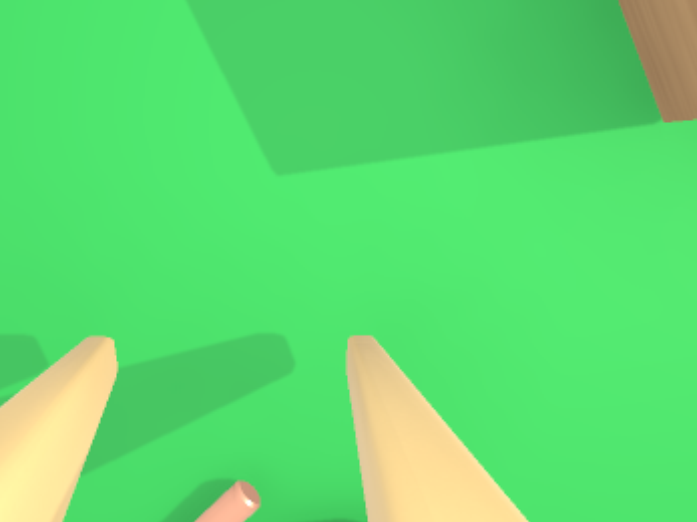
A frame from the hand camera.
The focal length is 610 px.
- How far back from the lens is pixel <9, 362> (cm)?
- The depth is 12.2 cm.
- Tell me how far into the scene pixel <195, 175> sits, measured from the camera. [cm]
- Roughly 11.8 cm from the viewpoint.
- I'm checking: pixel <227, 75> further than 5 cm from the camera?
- Yes
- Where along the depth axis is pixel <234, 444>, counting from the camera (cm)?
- Approximately 12.7 cm.
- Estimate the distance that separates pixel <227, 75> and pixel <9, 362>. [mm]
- Around 74 mm, point to point.
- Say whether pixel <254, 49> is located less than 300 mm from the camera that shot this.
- Yes
